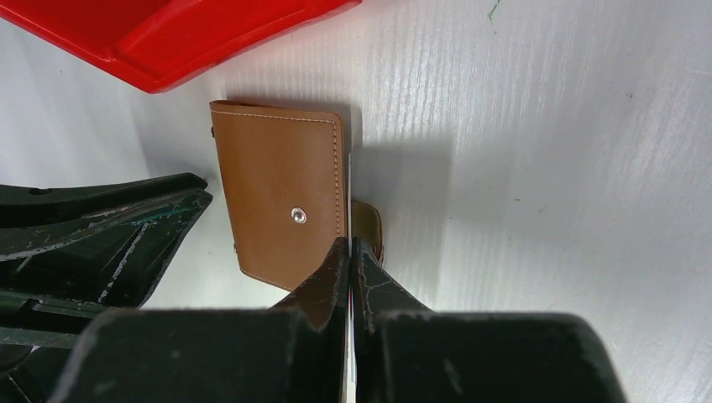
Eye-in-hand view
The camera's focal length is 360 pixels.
Of the point at 81,84 and the point at 38,20, the one with the larger depth is the point at 81,84.
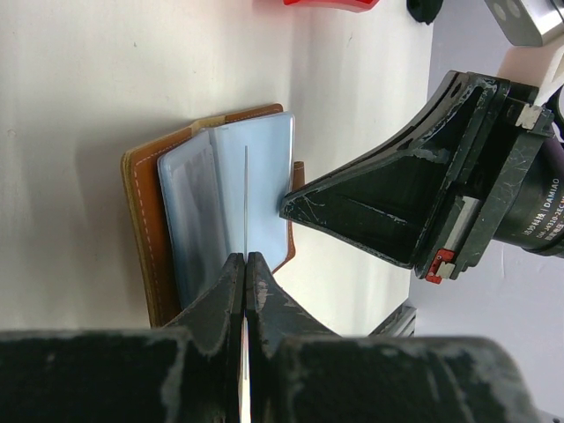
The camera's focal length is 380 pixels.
Of the point at 557,195 and the point at 467,28, the one with the larger depth is the point at 467,28.
